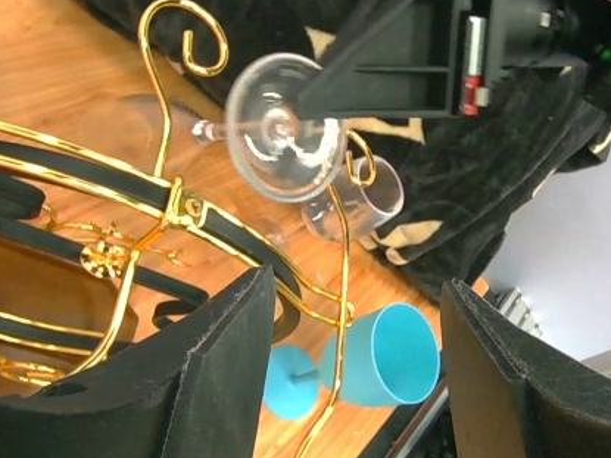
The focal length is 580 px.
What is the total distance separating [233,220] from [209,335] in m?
0.16

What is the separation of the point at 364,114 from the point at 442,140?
0.976 feet

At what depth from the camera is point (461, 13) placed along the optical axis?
27.5 cm

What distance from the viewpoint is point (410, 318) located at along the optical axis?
0.51 metres

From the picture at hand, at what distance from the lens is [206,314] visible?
111mm

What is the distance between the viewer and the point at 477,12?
0.28 meters

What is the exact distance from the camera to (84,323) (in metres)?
0.48

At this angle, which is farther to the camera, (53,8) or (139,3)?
(53,8)

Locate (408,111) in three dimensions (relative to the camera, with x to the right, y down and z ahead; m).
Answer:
(0.053, -0.060, 0.289)

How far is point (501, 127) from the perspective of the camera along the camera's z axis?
0.55m

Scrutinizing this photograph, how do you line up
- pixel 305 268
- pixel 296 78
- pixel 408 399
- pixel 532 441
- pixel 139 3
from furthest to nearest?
pixel 305 268, pixel 139 3, pixel 408 399, pixel 296 78, pixel 532 441

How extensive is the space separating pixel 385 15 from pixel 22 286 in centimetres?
34.8

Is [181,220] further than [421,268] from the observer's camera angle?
No

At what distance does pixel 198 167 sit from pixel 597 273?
0.61 meters

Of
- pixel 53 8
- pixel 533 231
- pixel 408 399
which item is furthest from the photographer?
pixel 533 231

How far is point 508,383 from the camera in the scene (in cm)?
7.9

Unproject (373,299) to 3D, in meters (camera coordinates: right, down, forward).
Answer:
(0.085, 0.088, 0.715)

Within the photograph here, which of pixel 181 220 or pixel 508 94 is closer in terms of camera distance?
pixel 181 220

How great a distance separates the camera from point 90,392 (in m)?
0.07

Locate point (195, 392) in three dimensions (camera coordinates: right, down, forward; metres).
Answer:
(-0.015, 0.023, 0.082)

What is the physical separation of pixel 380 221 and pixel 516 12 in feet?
0.82

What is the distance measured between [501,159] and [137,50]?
397 mm

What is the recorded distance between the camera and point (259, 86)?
26.1cm
